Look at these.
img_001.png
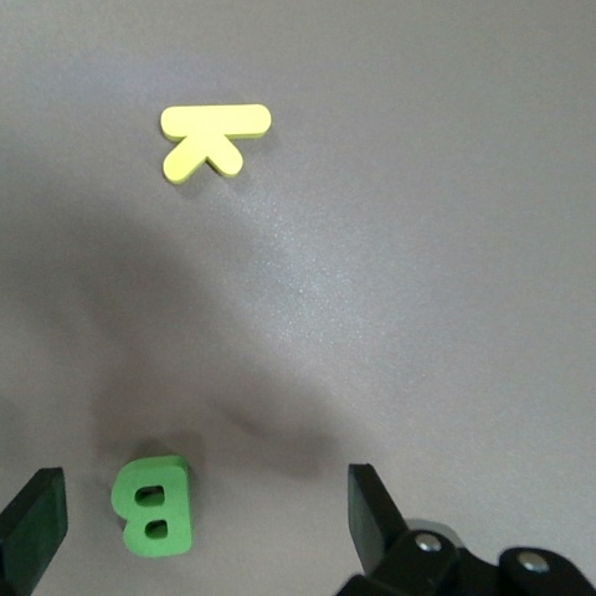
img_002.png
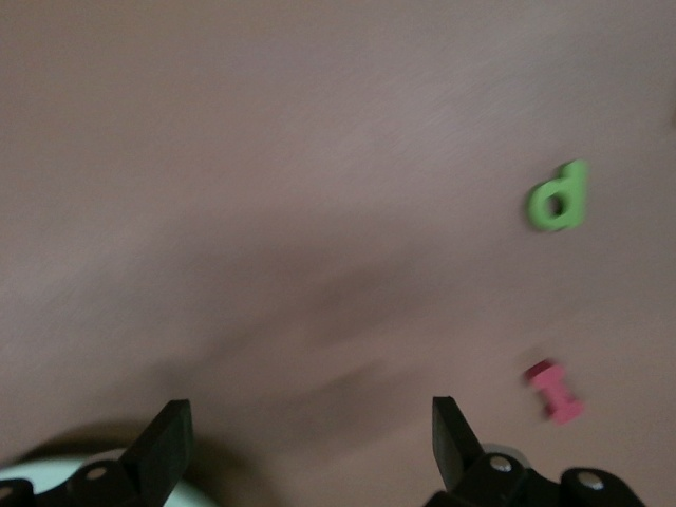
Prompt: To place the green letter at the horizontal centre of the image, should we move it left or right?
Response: Left

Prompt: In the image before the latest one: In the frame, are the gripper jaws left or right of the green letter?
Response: Right

